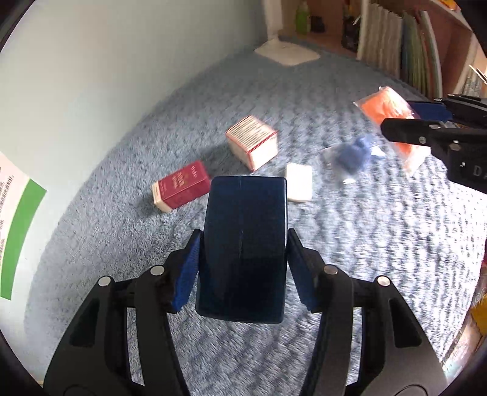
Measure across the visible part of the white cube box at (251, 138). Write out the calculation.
Physical size ≈ 5.7 cm
Edges: (239, 121), (268, 161)
Apparent size = √((268 − 239)² + (161 − 121)²) = 49 px
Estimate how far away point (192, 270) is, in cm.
8.9
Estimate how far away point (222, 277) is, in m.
0.095
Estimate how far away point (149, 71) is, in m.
0.272
